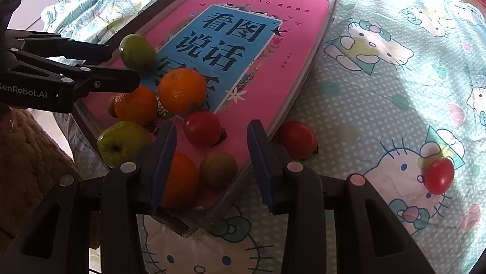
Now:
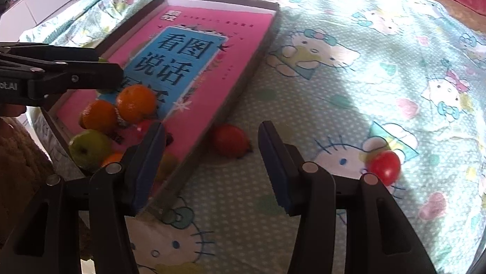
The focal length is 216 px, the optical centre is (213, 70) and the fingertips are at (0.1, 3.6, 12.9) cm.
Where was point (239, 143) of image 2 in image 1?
[308, 143]
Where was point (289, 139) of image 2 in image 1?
[354, 140]
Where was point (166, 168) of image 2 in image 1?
[225, 170]
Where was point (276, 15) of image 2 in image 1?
[333, 2]
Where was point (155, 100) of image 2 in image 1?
[205, 87]
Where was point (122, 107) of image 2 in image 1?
[164, 94]
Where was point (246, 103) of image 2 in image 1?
[309, 96]
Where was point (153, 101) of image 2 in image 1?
[204, 88]
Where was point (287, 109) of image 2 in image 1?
[352, 106]
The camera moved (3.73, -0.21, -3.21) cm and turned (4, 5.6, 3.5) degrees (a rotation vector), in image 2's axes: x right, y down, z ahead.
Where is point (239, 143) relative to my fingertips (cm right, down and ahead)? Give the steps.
In image 1: (308, 143)
Lens distortion: too large to triangulate
Estimated depth: about 17.2 cm
Right of the camera: about 2.2 cm
Down from the camera: about 6.1 cm
From the fingertips = (right, down, depth) - fingertips = (2.2, 6.1, 17.2) - (0.1, 3.6, 12.9) = (2.1, 2.5, 4.3) cm
Between the fingers? no
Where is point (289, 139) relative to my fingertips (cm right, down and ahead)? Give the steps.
In image 1: (354, 140)
Lens distortion: too large to triangulate
Estimated depth: about 18.1 cm
Right of the camera: about 6.9 cm
Down from the camera: about 6.3 cm
From the fingertips = (right, down, depth) - fingertips = (6.9, 6.3, 18.1) - (0.1, 3.6, 12.9) = (6.8, 2.7, 5.2) cm
Between the fingers? no
